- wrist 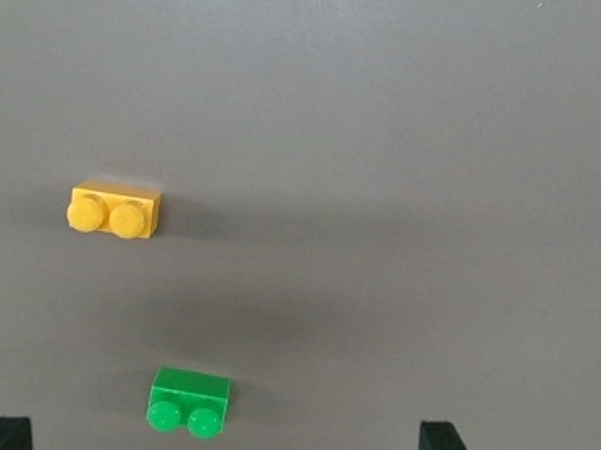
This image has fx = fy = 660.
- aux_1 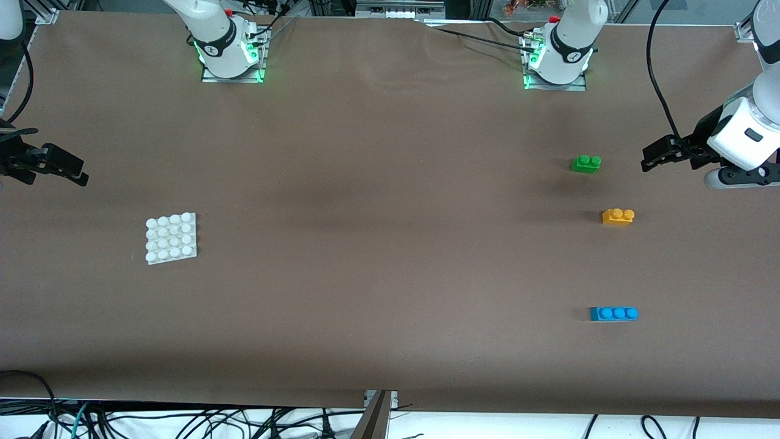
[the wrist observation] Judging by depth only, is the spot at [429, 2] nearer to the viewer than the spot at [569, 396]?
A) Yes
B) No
A
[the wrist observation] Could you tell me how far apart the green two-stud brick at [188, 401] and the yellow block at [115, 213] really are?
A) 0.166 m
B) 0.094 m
A
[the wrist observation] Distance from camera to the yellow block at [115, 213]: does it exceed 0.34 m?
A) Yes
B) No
A
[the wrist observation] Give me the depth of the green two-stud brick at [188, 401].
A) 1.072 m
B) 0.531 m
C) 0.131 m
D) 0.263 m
B
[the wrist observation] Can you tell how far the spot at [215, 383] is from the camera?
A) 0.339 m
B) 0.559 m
B
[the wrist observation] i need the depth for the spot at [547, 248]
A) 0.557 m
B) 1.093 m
A
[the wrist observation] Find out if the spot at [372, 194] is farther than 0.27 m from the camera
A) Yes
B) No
A
